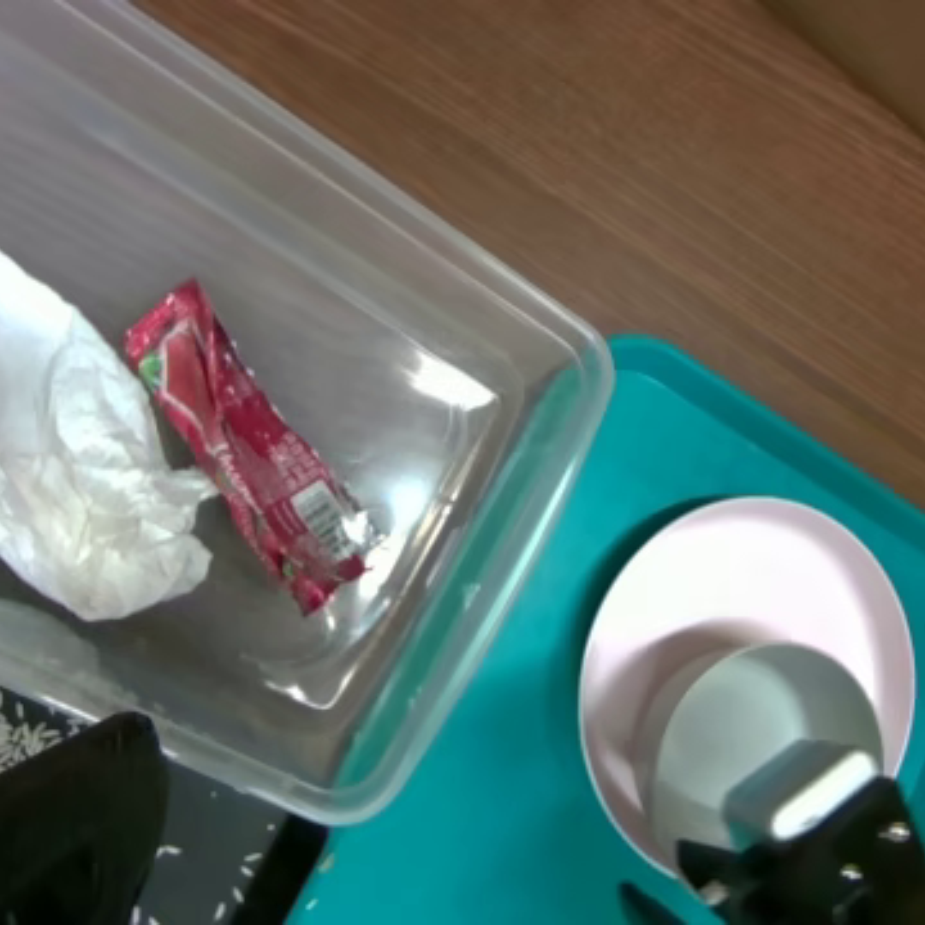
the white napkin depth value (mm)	285
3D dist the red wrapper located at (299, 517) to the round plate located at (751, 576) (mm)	222
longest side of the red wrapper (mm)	126
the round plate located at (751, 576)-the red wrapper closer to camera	red wrapper
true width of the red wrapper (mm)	34
